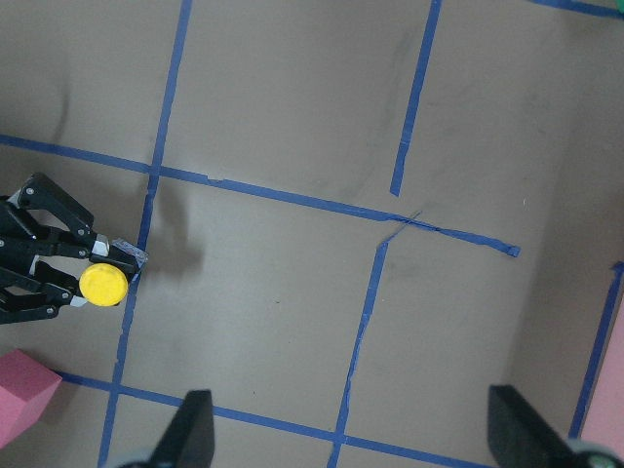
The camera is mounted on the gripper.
camera to the spot at pixel [488, 97] distance pls
Answer:
approximately 444 mm
Checking: how far is the spot at pixel [601, 212] from my camera right now?
Answer:
approximately 448 mm
What's the camera depth reading for the spot at pixel [74, 409]?
Answer:
approximately 486 mm
Measure the spot at pixel [488, 97] to the spot at pixel [74, 409], straight line.
Answer:
approximately 539 mm
Give me the range from the camera to the spot at pixel [119, 313].
Answer:
approximately 476 mm
Work out how far the spot at pixel [442, 357] is from the camera's viewpoint.
Answer:
approximately 465 mm
